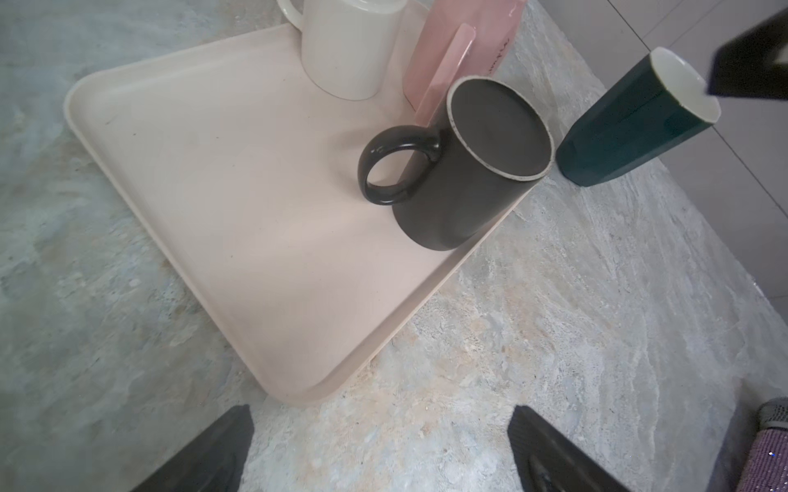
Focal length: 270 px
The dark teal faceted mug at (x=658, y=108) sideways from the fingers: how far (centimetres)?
Right 24.5 cm.

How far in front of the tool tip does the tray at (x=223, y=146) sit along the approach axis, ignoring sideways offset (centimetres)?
16.7 cm.

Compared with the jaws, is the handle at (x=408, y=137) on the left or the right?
Right.

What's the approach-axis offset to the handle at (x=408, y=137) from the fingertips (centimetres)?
12.3 cm.

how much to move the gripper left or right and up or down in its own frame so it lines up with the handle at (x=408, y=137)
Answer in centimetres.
Right 1.6 cm; up 7.3 cm.

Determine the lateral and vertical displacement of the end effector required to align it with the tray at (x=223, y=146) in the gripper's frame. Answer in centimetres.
Left 12.5 cm; up 6.4 cm.

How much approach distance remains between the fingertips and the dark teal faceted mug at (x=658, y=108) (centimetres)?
21.2 cm.

